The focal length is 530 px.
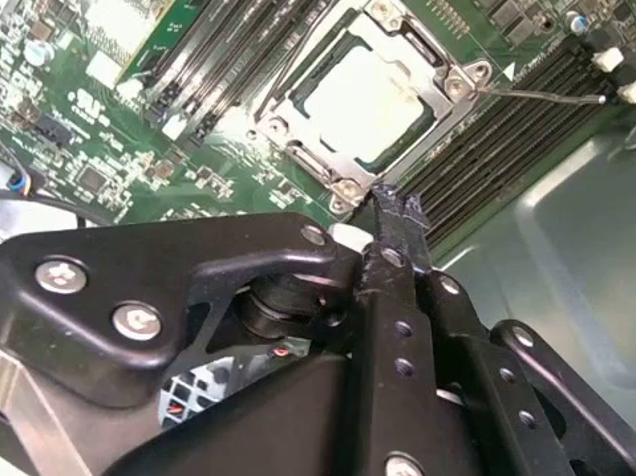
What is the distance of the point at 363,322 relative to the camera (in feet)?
0.303

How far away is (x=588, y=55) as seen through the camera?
214 mm

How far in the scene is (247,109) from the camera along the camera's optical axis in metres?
0.247

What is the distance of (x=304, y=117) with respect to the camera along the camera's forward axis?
0.241 metres

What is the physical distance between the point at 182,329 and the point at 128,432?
0.049 feet

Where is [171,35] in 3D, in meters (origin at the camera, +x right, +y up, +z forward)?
(-0.059, 0.082, 0.217)

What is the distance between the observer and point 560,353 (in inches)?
7.34

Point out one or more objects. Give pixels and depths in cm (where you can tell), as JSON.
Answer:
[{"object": "silvery cpu cover", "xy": [360, 104], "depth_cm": 23.5}, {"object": "thin lever wire", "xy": [545, 94]}]

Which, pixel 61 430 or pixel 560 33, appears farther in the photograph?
pixel 560 33

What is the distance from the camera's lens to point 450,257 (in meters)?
0.279

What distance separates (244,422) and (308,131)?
19.1 centimetres

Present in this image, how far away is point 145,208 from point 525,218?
19.3cm

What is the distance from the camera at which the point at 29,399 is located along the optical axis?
6.9cm

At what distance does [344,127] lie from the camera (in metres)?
0.242

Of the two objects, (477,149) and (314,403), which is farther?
(477,149)

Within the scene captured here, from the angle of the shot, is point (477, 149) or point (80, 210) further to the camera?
point (80, 210)

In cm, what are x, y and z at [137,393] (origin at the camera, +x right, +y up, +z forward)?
(-2.3, -2.0, 6.9)

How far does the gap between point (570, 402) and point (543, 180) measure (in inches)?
7.16
